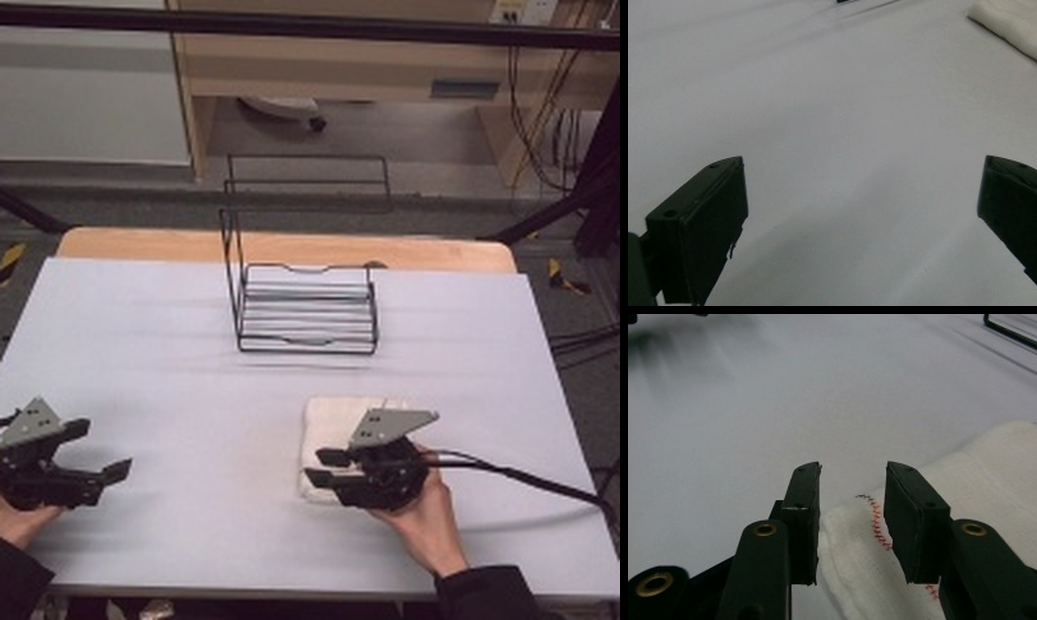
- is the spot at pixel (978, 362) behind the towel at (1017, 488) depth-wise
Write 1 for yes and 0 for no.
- 1
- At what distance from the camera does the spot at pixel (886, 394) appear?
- about 212 mm
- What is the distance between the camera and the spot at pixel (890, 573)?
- about 119 mm
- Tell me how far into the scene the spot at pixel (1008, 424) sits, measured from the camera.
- about 165 mm
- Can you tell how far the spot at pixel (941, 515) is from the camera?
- about 75 mm
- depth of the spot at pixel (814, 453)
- about 187 mm
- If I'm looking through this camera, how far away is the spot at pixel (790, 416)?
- about 211 mm
